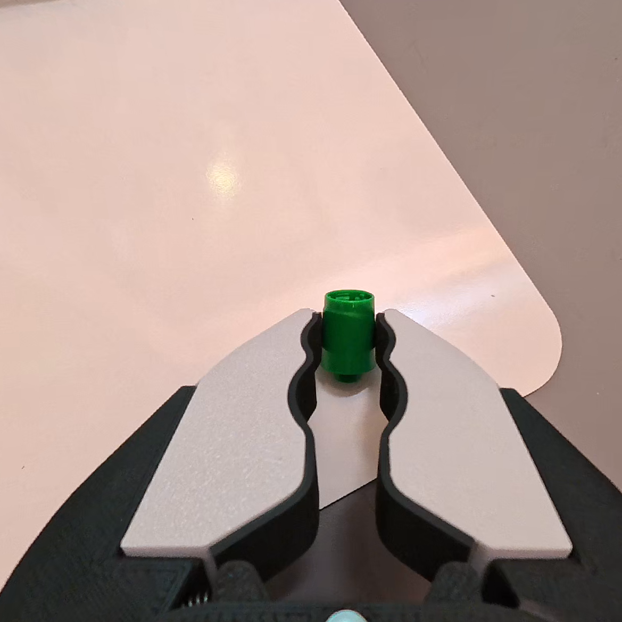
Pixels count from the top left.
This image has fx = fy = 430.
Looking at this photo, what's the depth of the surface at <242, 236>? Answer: 16.7 cm
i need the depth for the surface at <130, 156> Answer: 18.3 cm
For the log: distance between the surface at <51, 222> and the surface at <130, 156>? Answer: 3.9 cm
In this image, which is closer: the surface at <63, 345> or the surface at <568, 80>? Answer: the surface at <63, 345>
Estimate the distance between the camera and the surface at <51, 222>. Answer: 17.4 cm
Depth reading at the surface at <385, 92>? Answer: 18.7 cm
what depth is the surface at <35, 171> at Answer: 18.3 cm
